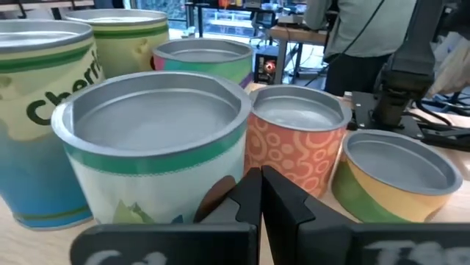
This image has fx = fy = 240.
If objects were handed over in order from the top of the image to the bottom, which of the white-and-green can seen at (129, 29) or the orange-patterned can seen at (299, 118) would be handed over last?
the orange-patterned can
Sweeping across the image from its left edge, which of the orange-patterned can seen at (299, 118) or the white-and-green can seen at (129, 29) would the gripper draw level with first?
the white-and-green can
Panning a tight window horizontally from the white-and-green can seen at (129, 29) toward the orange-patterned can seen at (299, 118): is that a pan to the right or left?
right
